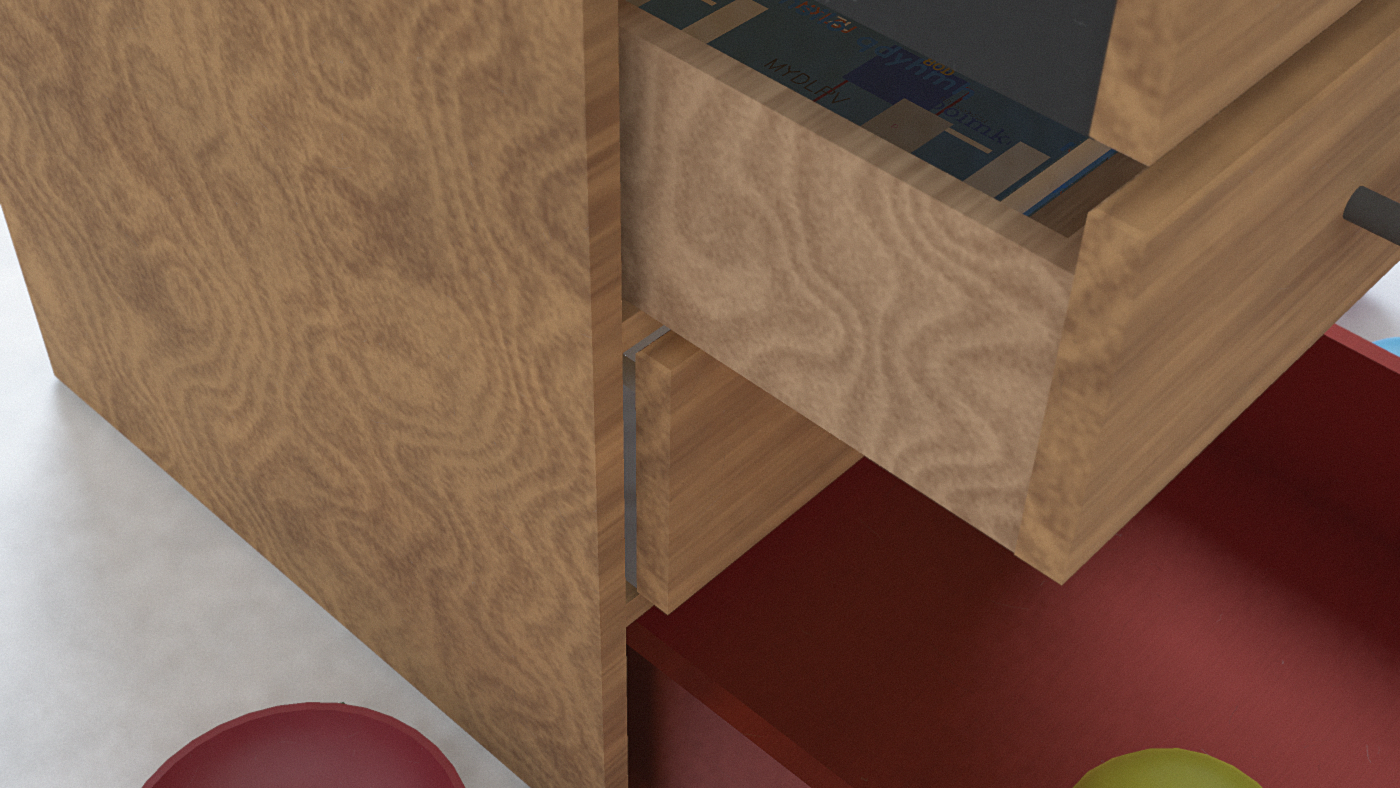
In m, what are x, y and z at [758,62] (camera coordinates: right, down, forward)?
(0.016, -0.088, 0.477)

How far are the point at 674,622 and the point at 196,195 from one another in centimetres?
21.7

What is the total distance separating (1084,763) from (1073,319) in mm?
298

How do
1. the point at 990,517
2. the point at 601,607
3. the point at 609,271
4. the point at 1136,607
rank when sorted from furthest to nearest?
the point at 1136,607, the point at 601,607, the point at 609,271, the point at 990,517

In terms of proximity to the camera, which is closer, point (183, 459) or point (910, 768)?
point (910, 768)

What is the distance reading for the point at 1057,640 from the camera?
0.62 metres

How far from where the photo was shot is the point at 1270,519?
0.67 m

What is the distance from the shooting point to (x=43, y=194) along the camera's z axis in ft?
2.06

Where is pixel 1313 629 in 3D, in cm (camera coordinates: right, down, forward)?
(21.5, 8.2, 63.0)

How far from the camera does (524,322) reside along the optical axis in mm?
438

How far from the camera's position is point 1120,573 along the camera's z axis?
64.6 centimetres

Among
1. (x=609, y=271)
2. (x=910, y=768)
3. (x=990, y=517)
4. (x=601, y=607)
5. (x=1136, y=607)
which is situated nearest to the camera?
(x=990, y=517)

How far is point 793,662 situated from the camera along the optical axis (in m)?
0.61

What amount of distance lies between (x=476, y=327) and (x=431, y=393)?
0.145 feet

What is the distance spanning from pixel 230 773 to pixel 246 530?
0.11 m

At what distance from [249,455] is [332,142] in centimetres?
18.9

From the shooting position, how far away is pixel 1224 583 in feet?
2.11

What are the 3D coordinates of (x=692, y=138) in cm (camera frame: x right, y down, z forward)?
(-0.2, -5.4, 38.3)

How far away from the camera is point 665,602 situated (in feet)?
1.62

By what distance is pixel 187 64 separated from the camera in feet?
1.63

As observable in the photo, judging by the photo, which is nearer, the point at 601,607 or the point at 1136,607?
the point at 601,607
